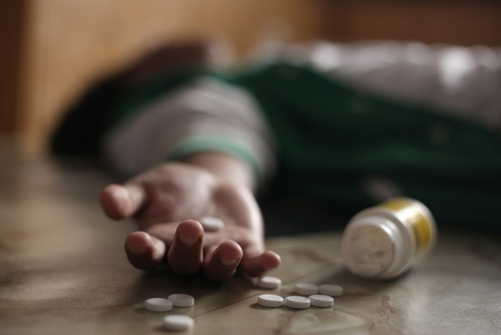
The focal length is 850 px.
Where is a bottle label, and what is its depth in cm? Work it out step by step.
Position in the image: (413, 221)
Edge pixels: (395, 199), (431, 243)
Span in the image = sqrt((431 - 395)^2 + (243 - 199)^2) = 57 px
Real span: about 3.8 cm
Depth = focal length * real span / span in the image = 850 * 3.8 / 57 = 56.7 cm
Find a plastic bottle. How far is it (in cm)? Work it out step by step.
Position in the image: (388, 238)
Edge pixels: (343, 260), (432, 217)
Span in the image = sqrt((432 - 343)^2 + (260 - 217)^2) = 99 px
Real span: about 6.3 cm
Depth = focal length * real span / span in the image = 850 * 6.3 / 99 = 54.1 cm
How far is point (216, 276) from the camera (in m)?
0.507
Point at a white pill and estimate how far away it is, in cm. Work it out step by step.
Position in the image: (177, 322)
Edge pixels: (163, 321), (193, 322)
Span in the image = sqrt((193 - 163)^2 + (322 - 321)^2) = 30 px
Real span: about 1.6 cm
Depth = focal length * real span / span in the image = 850 * 1.6 / 30 = 45.3 cm
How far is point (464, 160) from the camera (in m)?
0.784
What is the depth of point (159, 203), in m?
0.564
